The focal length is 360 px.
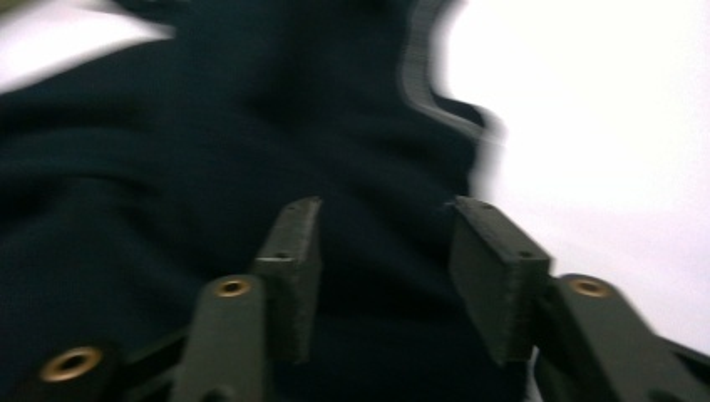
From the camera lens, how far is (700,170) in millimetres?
196

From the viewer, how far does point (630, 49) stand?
0.26 meters

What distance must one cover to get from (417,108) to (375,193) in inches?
2.84

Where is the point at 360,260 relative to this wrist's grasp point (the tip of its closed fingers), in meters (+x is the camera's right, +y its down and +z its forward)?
(-0.006, 0.018, 0.049)

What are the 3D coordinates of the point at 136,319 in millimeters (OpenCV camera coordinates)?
(-94, 51, 156)

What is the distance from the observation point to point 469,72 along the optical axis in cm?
25.8

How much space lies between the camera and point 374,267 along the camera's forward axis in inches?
6.26

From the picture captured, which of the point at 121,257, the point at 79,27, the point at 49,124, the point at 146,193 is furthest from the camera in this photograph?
the point at 79,27

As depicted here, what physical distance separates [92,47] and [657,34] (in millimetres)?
455

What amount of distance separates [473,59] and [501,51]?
0.078ft

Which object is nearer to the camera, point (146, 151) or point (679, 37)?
point (146, 151)

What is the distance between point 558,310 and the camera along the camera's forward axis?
0.06 m

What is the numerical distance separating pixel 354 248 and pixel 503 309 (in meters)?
0.10

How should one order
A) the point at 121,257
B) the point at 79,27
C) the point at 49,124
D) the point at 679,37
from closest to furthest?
the point at 121,257
the point at 49,124
the point at 679,37
the point at 79,27

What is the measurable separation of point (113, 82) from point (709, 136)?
37.2 centimetres

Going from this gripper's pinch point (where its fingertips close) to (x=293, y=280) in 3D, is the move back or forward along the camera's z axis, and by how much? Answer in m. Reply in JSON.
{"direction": "back", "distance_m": 0.040}

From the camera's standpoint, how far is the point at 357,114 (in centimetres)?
22.6

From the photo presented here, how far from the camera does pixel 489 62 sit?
0.26 m

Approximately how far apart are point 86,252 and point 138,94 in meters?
0.11

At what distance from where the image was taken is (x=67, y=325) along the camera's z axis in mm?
154

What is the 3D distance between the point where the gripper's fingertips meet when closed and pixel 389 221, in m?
0.07

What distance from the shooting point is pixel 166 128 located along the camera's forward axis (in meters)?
0.21

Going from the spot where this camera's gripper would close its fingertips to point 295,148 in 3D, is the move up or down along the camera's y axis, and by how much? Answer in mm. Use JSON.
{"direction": "up", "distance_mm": 39}

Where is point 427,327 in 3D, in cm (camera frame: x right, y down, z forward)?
(2.9, 5.0, 14.4)

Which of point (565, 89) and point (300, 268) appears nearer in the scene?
point (300, 268)

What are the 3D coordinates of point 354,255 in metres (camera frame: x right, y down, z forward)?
(0.000, 0.024, 0.163)

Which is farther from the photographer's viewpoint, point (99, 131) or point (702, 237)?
point (99, 131)
